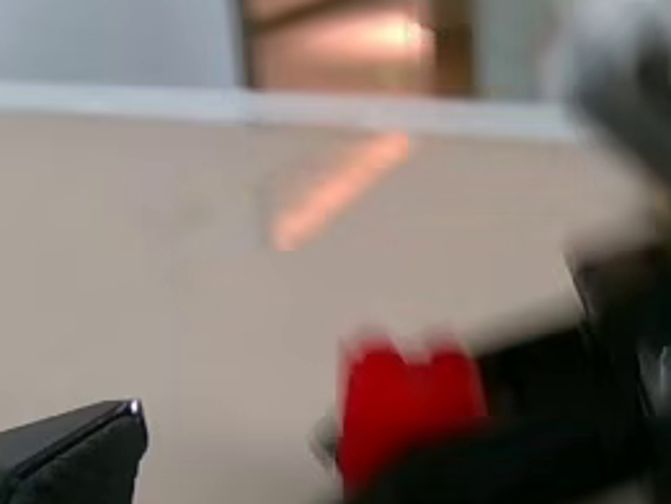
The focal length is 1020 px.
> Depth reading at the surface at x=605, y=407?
20.2 cm.
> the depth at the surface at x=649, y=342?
20.0 cm.
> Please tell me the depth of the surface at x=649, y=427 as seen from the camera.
19.5 cm.
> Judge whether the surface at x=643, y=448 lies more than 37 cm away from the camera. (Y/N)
N.
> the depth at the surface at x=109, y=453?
9.5 cm.
